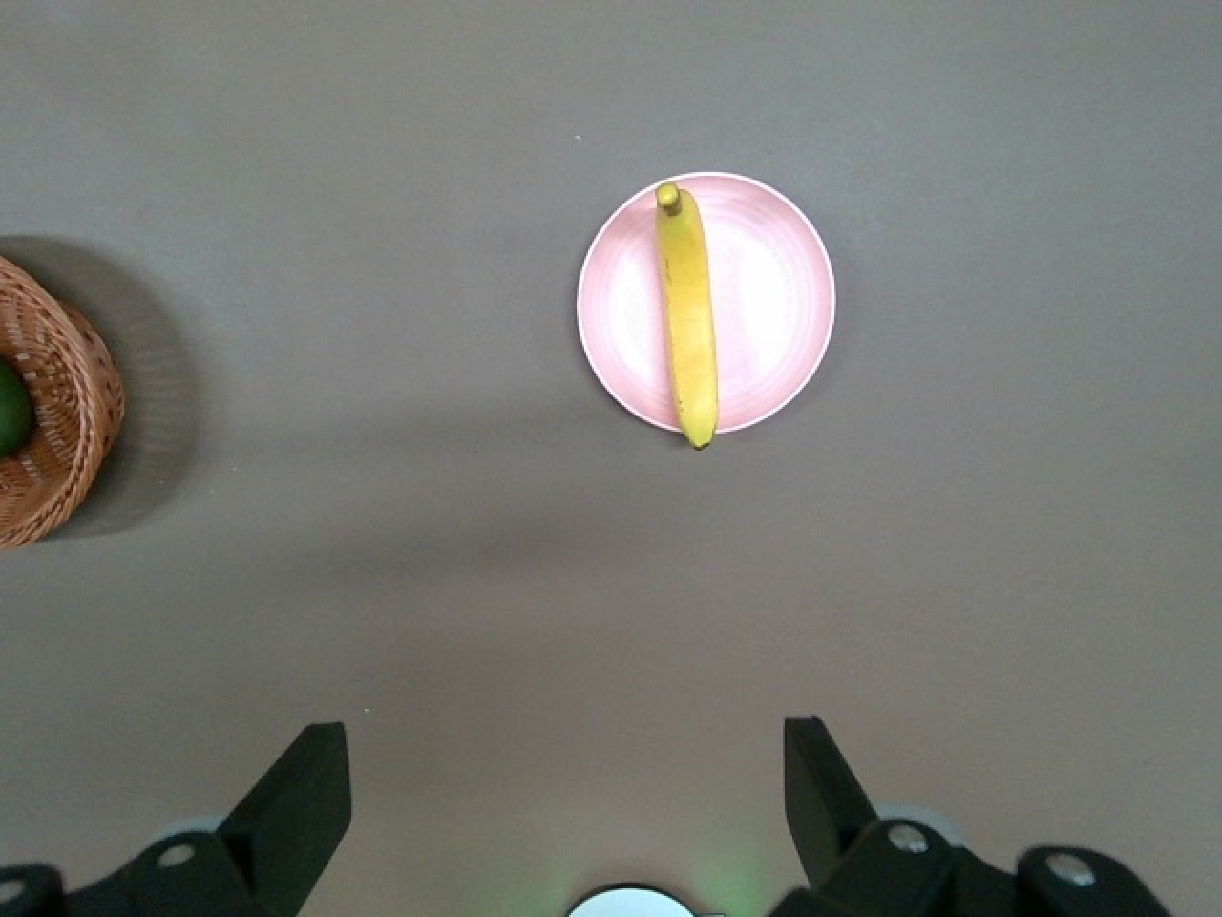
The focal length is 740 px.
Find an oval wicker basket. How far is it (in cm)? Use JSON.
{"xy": [52, 348], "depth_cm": 58.0}
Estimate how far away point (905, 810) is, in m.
0.679
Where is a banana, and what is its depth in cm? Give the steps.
Position in the image: (680, 230)
Edges: (676, 185), (700, 448)
Size in pixels = sqrt((700 - 676)^2 + (448 - 185)^2) = 264 px
True size ≈ 19.3 cm
Depth = focal length * true size / size in pixels = 740 * 19.3 / 264 = 54.1 cm
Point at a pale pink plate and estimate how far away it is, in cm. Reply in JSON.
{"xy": [770, 268], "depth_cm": 56.9}
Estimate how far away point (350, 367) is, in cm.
60.7
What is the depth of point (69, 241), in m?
0.590
